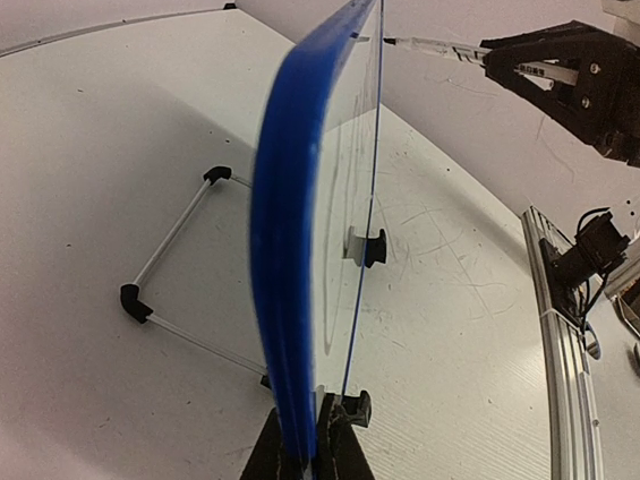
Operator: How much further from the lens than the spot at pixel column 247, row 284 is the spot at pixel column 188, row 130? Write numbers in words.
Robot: seventy-three millimetres
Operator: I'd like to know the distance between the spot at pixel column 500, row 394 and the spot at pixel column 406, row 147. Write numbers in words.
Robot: four hundred two millimetres
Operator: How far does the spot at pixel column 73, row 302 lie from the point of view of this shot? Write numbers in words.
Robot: one hundred ninety-three millimetres
